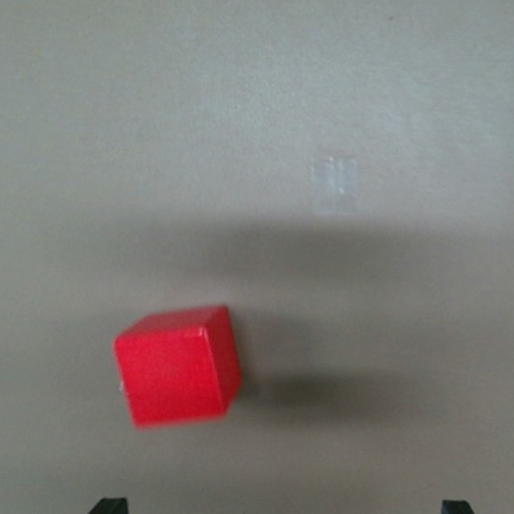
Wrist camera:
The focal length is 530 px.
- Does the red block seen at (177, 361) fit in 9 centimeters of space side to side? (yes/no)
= yes
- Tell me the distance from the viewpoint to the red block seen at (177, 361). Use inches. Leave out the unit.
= 10.2
